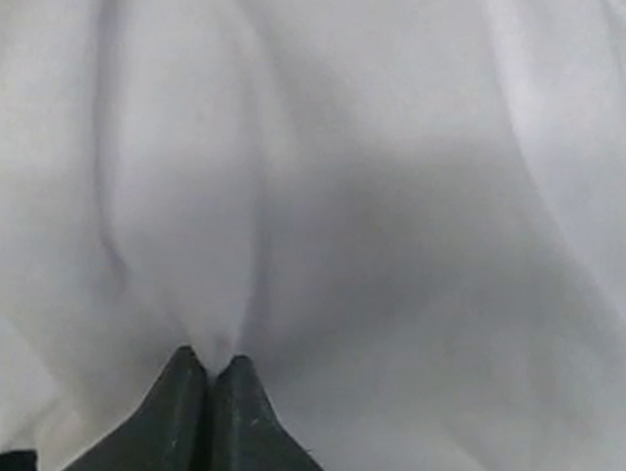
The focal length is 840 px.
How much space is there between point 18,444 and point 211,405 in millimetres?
53

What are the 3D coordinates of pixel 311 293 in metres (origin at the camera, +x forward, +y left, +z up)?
(0.152, 0.000, -0.011)

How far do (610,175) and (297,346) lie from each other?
66 mm

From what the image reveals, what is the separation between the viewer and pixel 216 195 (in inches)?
5.73

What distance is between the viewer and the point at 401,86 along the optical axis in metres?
0.145

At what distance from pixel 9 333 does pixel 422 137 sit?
0.261 ft

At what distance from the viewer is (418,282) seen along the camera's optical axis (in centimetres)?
15.5

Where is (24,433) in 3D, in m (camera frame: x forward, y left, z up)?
(0.148, 0.053, -0.036)

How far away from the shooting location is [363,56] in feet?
0.472

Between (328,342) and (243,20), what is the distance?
59mm

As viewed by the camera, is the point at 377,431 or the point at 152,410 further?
the point at 377,431

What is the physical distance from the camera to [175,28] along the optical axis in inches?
5.52

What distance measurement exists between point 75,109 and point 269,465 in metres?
0.069

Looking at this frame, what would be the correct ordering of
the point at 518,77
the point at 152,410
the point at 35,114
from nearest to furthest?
the point at 152,410 < the point at 35,114 < the point at 518,77

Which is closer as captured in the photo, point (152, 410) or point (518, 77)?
point (152, 410)

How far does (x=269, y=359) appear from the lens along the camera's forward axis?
152 millimetres

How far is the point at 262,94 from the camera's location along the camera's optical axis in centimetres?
14.5

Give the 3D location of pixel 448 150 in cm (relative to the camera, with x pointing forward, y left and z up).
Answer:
(14.8, -2.3, 1.5)

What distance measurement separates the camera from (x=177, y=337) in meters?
0.145

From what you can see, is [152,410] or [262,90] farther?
[262,90]

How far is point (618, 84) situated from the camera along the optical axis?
6.12 inches

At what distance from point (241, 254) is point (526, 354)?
5.8 cm

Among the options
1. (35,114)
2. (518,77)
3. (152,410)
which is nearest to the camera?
(152,410)
